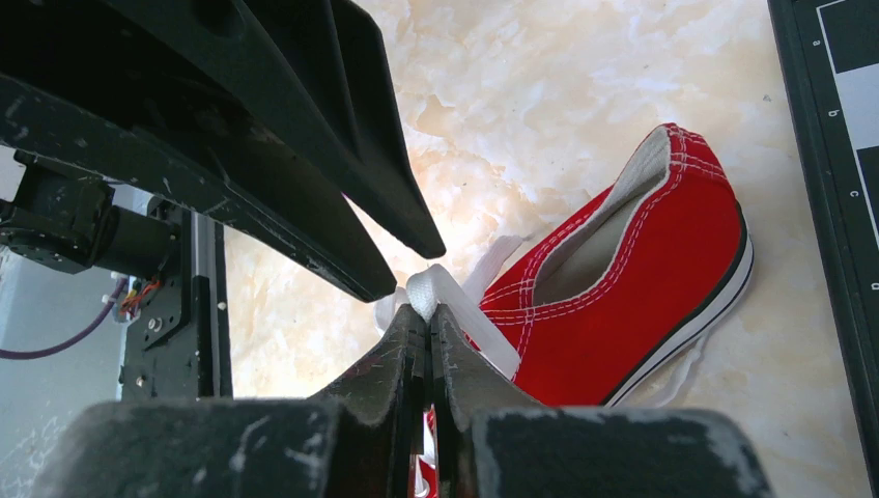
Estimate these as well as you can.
### If this image were mirrored left-to-right, would the shoe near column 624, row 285 then be to the right or left of the white shoelace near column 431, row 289?
left

### To narrow the gap between the shoe and the white shoelace by nudging only the white shoelace, which side of the white shoelace do you touch, left or right, in the camera's view?
left

